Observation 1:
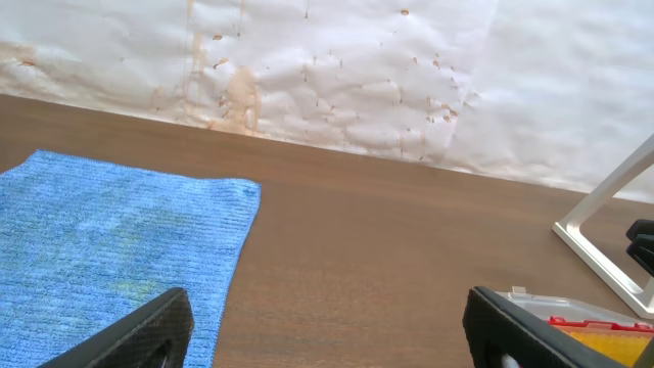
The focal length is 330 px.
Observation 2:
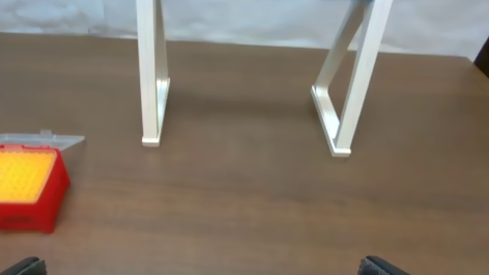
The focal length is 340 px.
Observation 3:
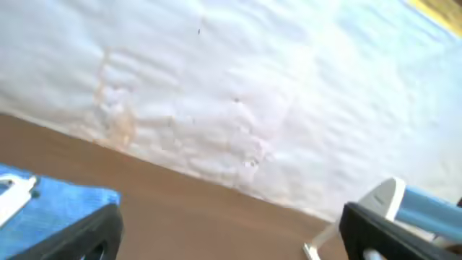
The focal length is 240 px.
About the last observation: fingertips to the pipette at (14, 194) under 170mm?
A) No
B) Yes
A) No
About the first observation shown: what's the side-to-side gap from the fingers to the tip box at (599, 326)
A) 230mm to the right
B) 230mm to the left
A) 230mm to the right
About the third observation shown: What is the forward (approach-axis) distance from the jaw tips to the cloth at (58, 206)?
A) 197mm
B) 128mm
A) 197mm
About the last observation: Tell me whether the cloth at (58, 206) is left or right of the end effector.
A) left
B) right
A) left
